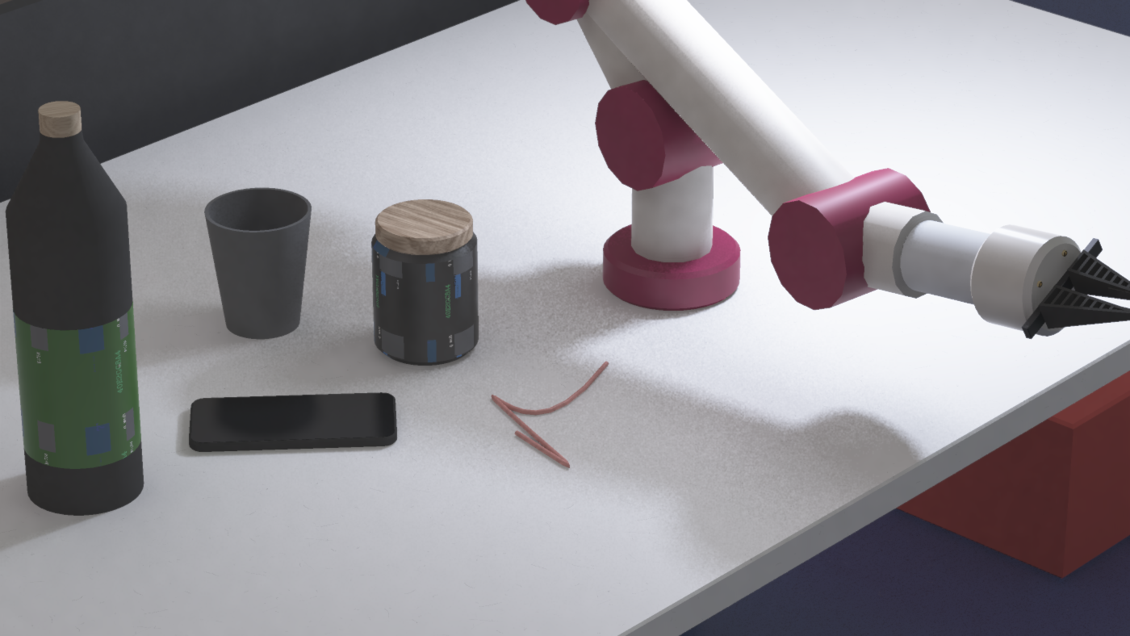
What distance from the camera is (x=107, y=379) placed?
8.492 feet

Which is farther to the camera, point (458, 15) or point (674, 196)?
point (458, 15)

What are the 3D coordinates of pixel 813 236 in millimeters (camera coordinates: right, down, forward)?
(191, -63, 2705)

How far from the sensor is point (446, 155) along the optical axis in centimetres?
322.7

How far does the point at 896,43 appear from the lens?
347.2cm

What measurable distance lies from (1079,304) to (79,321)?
0.731m

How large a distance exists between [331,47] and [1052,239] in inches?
41.91

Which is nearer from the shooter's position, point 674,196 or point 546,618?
point 546,618

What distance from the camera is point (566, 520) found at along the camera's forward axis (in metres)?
2.621

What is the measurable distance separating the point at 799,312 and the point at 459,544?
47.2cm

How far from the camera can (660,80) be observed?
2845 millimetres

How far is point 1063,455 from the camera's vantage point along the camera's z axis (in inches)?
166.04

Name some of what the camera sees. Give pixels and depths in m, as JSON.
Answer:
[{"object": "bottle", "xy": [74, 325], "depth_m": 2.559}]

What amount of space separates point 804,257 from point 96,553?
23.22 inches

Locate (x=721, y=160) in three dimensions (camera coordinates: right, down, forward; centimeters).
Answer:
(12.5, -12.6, 281.8)

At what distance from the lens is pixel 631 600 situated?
8.262 ft

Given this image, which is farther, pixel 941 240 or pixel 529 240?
pixel 529 240

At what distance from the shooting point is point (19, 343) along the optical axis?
2.588 m
